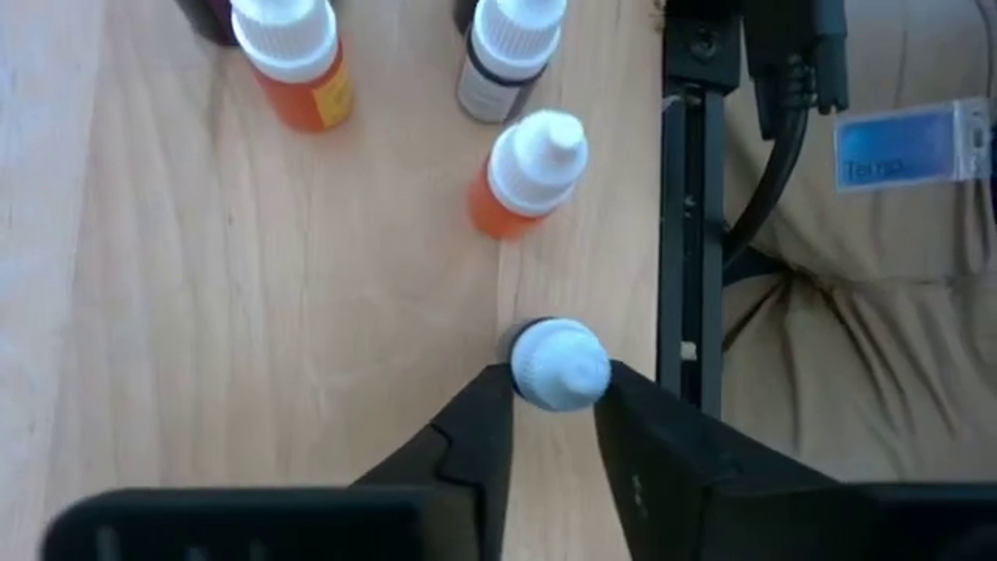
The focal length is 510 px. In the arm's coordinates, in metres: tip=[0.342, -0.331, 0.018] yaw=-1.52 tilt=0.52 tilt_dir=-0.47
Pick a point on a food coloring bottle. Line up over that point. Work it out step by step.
Food coloring bottle: pixel (556, 363)
Spot straight below the gripper: (549, 374)
Offset right in the image ~ -0.006 m
Offset up in the image ~ 0.003 m
Image right, in the arm's axes = (cos(yaw), sin(yaw)) = (cos(-1.52), sin(-1.52)) = (0.051, -0.999)
Image up, in the arm's axes = (-sin(yaw), cos(yaw)) = (0.999, 0.051)
Move = offset right * image right + offset up * image up = -0.006 * (0.051, -0.999) + 0.003 * (0.999, 0.051) = (0.003, 0.006) m
New position = tip + move = (0.342, -0.331) + (0.003, 0.006) = (0.345, -0.325) m
Distance to move = sqrt(0.003**2 + 0.006**2) = 0.007 m
Lined up before the move (within 0.02 m)? 0.007 < 0.02, so yes
